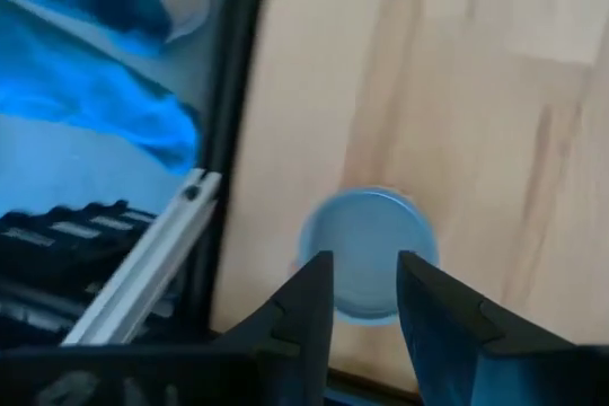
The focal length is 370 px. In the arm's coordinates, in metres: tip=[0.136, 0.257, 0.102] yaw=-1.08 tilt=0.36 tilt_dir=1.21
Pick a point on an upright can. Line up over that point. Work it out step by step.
Upright can: at (368, 254)
Spot straight below the gripper: (388, 232)
Offset right in the image ≈ -0.010 m
Offset up in the image ≈ -0.010 m
Image right, in the arm's axes = (cos(yaw), sin(yaw)) = (cos(-1.08), sin(-1.08)) = (0.471, -0.882)
Image up, in the arm's axes = (-sin(yaw), cos(yaw)) = (0.882, 0.471)
Move = offset right · image right + offset up · image up = -0.010 · (0.471, -0.882) + (-0.010) · (0.882, 0.471) = (-0.014, 0.004) m
Target = tip + move = (0.136, 0.257) + (-0.014, 0.004) = (0.122, 0.261) m
Distance to move = √((-0.014)² + 0.004²) = 0.015 m
Lined up to begin with (within 0.02 m)? 0.015 < 0.02, so yes
